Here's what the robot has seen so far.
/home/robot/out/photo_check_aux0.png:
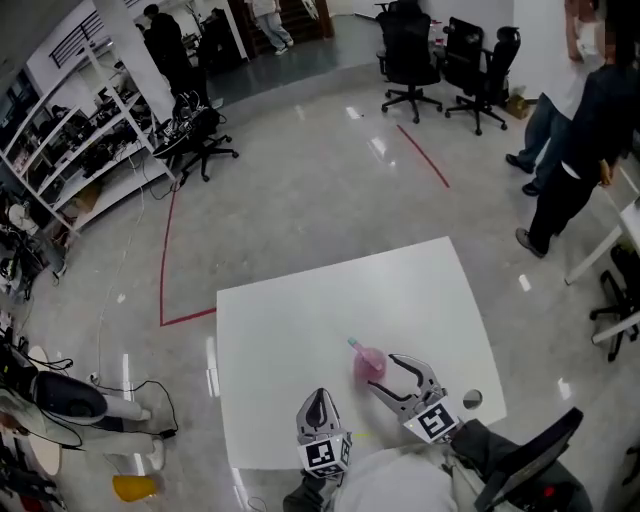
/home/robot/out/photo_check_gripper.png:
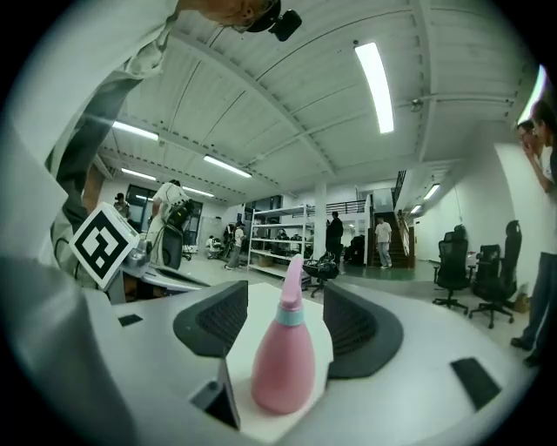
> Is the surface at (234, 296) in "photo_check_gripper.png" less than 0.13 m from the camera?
Yes.
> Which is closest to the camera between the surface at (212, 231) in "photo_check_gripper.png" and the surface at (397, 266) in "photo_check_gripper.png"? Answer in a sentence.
Of the two, the surface at (212, 231) in "photo_check_gripper.png" and the surface at (397, 266) in "photo_check_gripper.png", the one nearest the camera is the surface at (397, 266) in "photo_check_gripper.png".
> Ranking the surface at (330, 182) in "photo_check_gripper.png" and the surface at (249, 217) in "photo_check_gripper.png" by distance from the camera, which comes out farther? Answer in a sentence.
Between the surface at (330, 182) in "photo_check_gripper.png" and the surface at (249, 217) in "photo_check_gripper.png", the object deeper in the scene is the surface at (249, 217) in "photo_check_gripper.png".
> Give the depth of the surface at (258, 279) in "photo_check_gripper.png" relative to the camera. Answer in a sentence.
Along the camera's viewing axis, the surface at (258, 279) in "photo_check_gripper.png" is 3.10 m out.
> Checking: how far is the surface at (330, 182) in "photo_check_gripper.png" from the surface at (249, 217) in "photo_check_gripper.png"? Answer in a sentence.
Between the surface at (330, 182) in "photo_check_gripper.png" and the surface at (249, 217) in "photo_check_gripper.png", the distance is 3.12 m.
